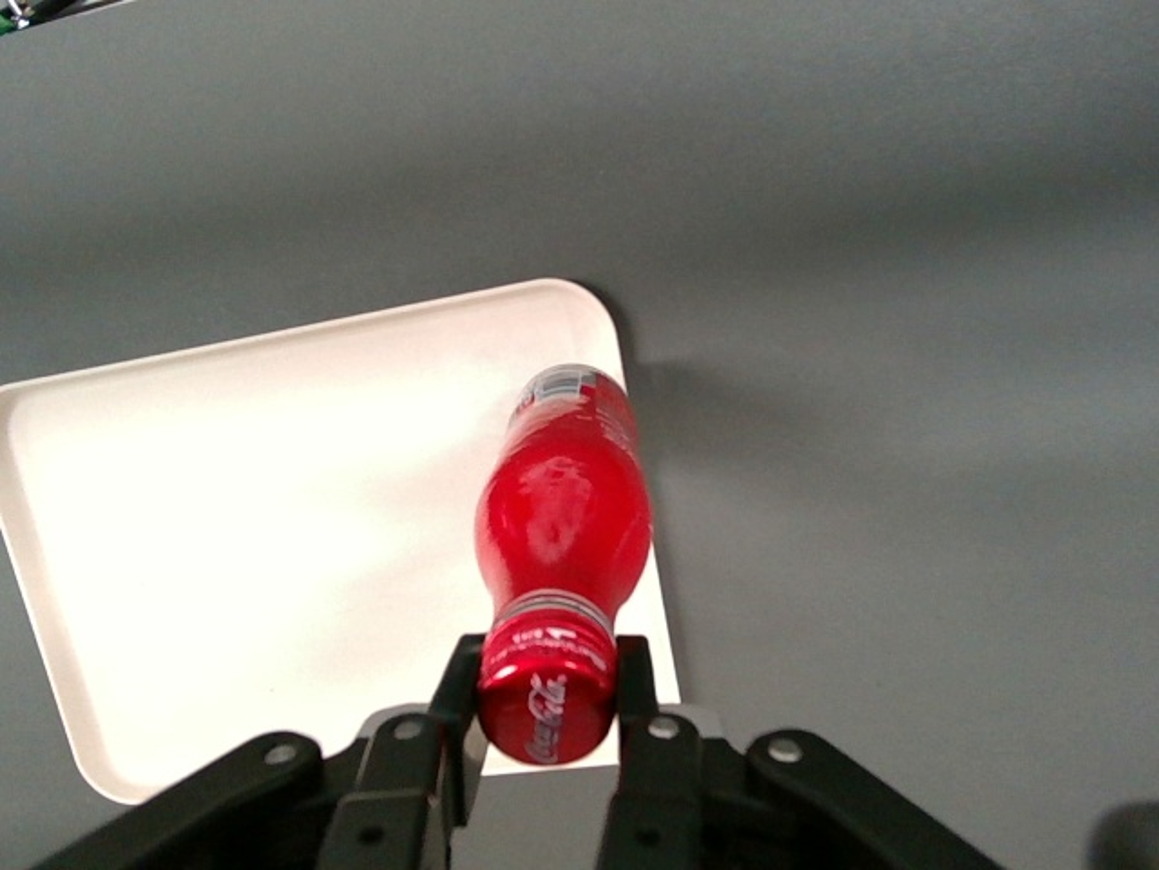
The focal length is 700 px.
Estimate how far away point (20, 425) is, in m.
0.396
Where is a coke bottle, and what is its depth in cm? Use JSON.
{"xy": [564, 517], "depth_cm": 16.5}
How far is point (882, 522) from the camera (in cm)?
35.5
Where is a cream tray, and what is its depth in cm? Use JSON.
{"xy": [238, 526], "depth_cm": 39.2}
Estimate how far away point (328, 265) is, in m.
0.362
